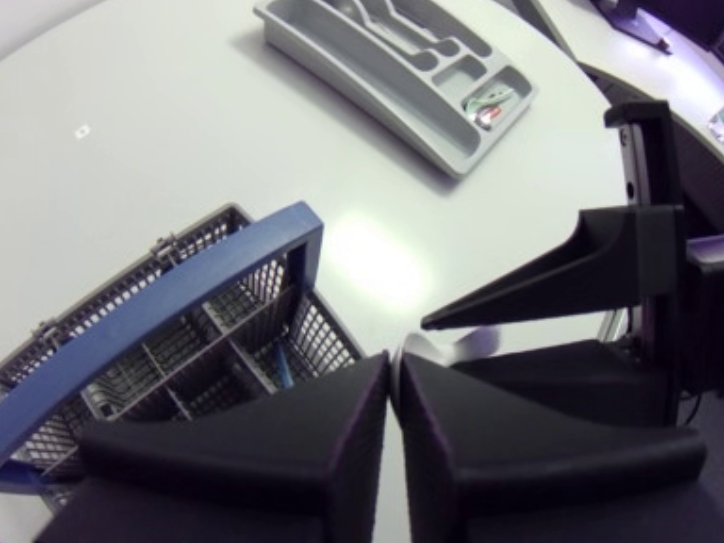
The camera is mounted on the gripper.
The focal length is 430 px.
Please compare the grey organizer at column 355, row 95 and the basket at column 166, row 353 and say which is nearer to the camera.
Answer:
basket
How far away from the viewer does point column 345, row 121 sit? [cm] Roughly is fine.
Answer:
50
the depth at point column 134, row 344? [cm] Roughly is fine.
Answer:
14
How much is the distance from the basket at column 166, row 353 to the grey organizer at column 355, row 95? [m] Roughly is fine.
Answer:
0.36
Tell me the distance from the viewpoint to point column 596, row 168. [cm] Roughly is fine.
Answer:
60
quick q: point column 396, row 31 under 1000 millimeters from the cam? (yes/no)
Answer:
yes
